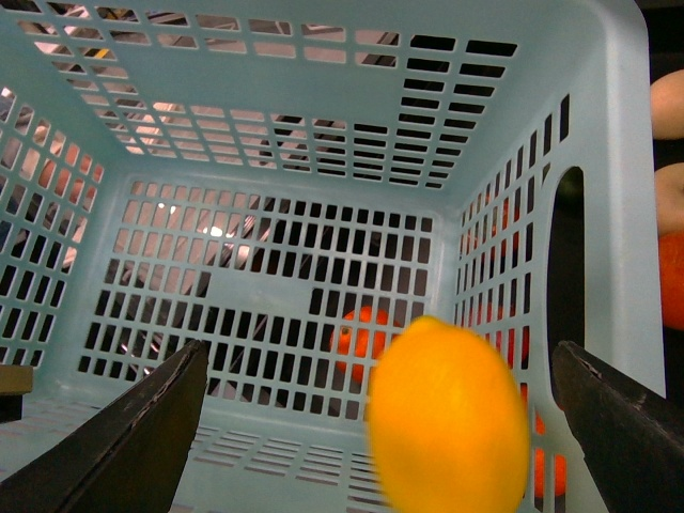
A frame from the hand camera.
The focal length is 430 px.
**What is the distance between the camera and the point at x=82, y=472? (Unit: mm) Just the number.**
62

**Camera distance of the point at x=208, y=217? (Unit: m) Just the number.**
0.382

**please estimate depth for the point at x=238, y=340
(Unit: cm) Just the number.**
35.1

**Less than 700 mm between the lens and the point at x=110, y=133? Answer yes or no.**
Yes.

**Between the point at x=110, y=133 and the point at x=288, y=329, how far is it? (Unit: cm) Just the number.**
22.4

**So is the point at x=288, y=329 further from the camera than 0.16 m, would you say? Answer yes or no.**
Yes.

